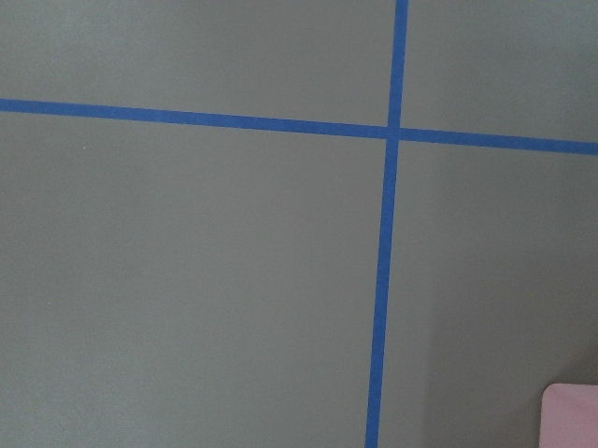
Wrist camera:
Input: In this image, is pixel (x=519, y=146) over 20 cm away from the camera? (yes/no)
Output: yes
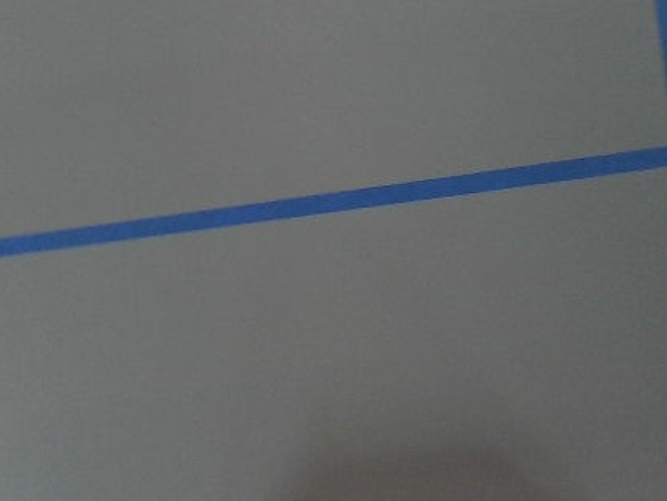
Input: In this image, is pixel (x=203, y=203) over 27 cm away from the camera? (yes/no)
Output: yes
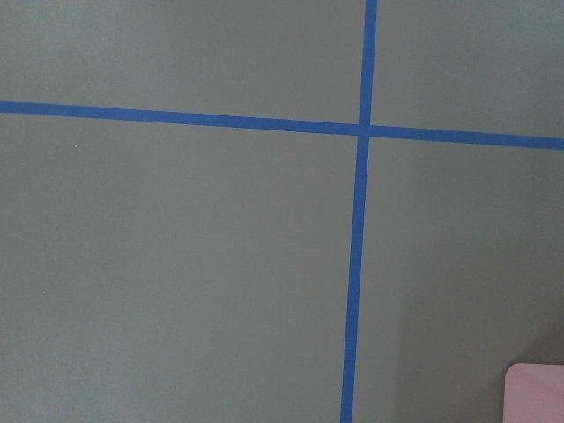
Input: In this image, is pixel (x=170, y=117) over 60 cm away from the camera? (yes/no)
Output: no
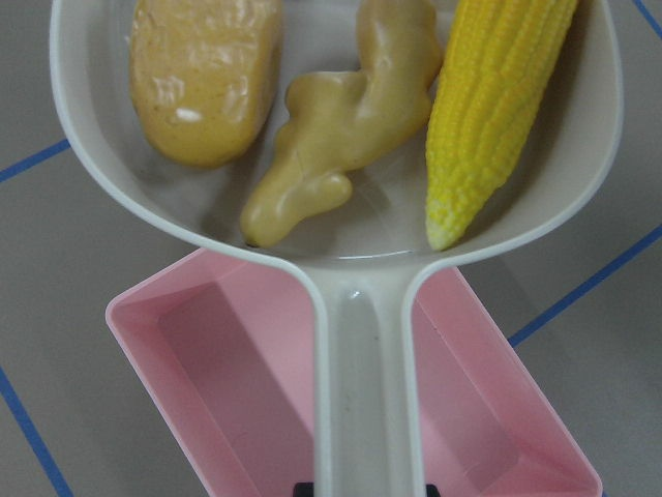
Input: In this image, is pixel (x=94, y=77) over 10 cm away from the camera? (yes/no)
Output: yes
